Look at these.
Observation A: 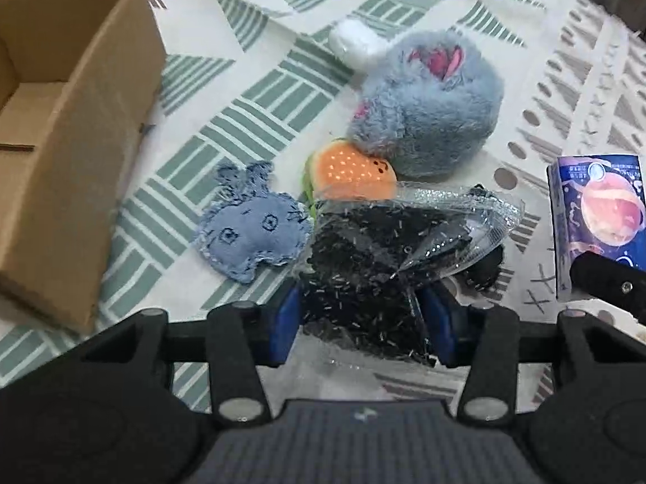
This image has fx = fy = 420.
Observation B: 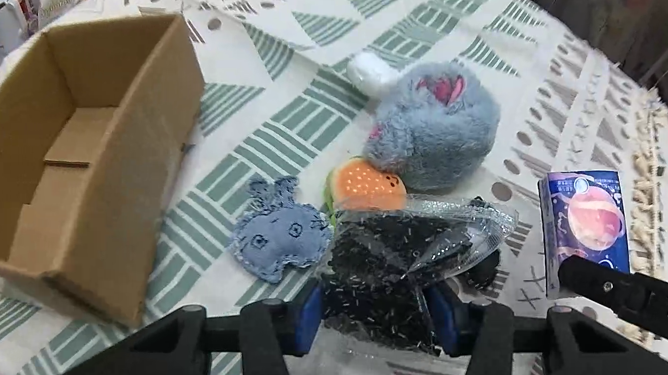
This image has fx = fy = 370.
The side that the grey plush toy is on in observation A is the right.
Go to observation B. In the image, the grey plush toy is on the right.
